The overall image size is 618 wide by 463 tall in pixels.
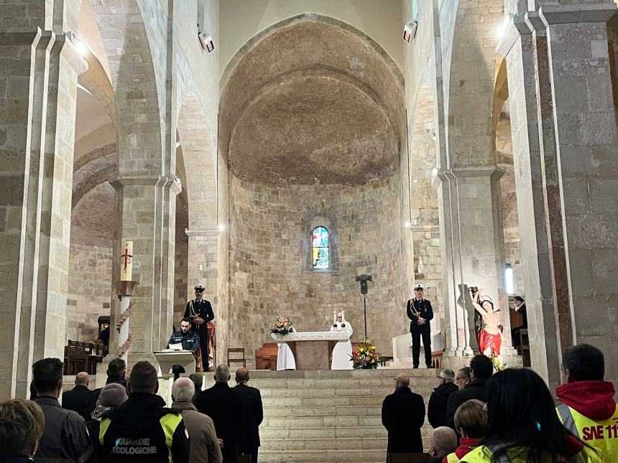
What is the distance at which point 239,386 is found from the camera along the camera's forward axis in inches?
252

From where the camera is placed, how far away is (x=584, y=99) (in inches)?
275

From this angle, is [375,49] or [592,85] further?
[375,49]

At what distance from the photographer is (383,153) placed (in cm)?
2212

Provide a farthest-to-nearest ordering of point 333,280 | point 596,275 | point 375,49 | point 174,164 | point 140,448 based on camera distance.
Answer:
point 333,280 → point 375,49 → point 174,164 → point 596,275 → point 140,448

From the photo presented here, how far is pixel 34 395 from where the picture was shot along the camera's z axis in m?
3.63

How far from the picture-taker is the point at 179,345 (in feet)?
34.1

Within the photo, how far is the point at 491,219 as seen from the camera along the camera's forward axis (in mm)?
12938

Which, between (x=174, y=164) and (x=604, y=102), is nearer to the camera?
(x=604, y=102)

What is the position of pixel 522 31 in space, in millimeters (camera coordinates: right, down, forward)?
(2164, -2029, 7230)

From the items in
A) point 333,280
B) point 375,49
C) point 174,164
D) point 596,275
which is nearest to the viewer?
point 596,275

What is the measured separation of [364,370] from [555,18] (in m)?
6.88

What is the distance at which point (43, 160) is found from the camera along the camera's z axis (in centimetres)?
726

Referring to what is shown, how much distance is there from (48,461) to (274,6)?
17471 millimetres

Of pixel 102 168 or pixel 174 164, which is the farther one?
pixel 102 168

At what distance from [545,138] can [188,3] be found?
10769 mm

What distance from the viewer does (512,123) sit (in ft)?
25.2

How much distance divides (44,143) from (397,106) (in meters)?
14.0

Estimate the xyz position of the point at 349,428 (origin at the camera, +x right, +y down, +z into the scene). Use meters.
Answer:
(0.56, 2.71, 9.80)

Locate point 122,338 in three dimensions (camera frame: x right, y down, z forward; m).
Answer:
(-2.78, 1.60, 10.61)

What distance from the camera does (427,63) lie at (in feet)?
49.2

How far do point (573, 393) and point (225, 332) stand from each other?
16.7 metres

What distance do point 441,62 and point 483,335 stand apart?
212 inches
